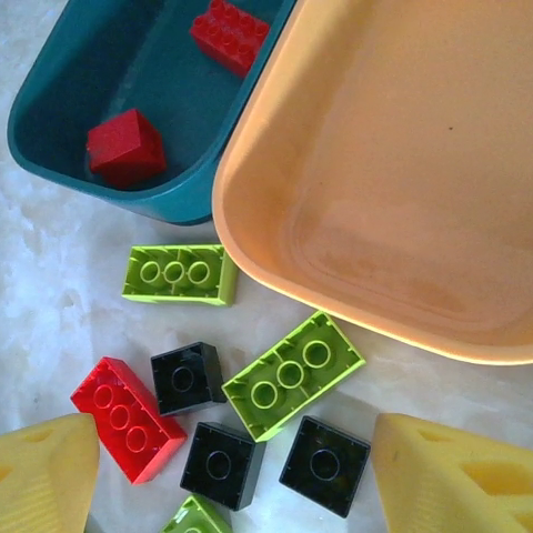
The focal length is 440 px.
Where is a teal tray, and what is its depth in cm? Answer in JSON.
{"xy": [116, 56], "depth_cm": 32.3}
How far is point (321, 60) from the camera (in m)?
0.241
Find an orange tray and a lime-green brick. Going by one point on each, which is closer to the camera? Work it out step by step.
Orange tray: pixel (402, 178), depth ≈ 23.3 cm
Lime-green brick: pixel (315, 355), depth ≈ 21.0 cm
Comparison: 21.0 < 23.3
Closer to the camera: lime-green brick
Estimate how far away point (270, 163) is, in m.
0.228
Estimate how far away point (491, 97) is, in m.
0.228
